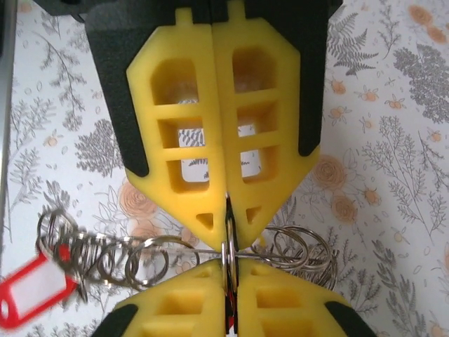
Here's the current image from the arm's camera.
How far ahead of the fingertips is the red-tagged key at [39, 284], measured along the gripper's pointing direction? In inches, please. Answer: 3.5 in
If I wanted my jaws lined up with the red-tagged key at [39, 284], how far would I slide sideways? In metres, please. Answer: 0.150 m to the left
